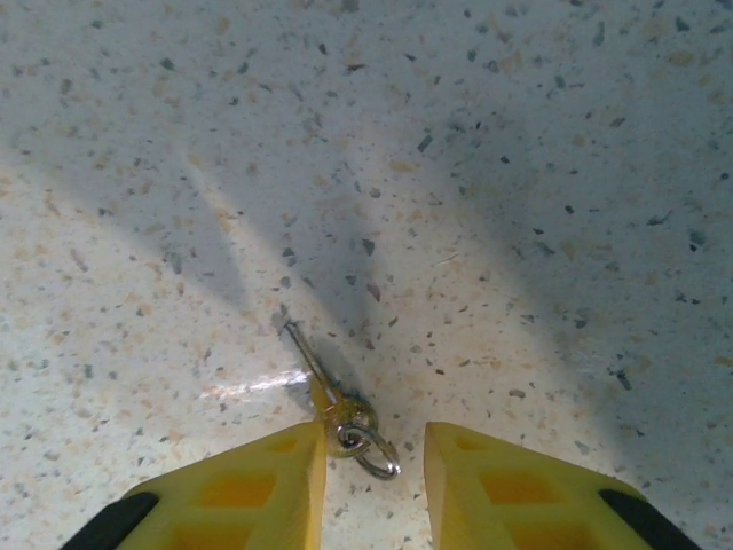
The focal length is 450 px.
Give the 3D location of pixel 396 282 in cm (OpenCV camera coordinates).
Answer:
(0.6, 0.1, 9.8)

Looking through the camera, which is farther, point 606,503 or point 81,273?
point 81,273

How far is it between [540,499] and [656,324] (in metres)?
0.045

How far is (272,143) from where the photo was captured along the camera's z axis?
9.6 centimetres

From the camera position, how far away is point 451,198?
0.301 ft

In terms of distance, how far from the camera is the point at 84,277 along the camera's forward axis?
4.38 inches

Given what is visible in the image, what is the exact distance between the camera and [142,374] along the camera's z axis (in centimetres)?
11.5

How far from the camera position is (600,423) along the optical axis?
0.318ft

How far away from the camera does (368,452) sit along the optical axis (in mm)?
108

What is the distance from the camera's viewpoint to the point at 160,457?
0.393 feet

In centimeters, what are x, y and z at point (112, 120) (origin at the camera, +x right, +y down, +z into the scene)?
(-5.8, -3.6, 10.1)

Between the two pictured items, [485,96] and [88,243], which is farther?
[88,243]

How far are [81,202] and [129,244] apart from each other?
0.015 metres

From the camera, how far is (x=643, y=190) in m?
0.085

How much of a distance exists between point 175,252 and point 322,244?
36 mm

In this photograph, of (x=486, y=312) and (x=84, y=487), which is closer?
(x=486, y=312)

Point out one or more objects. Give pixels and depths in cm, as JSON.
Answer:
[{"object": "key", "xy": [324, 384], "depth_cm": 10.5}]
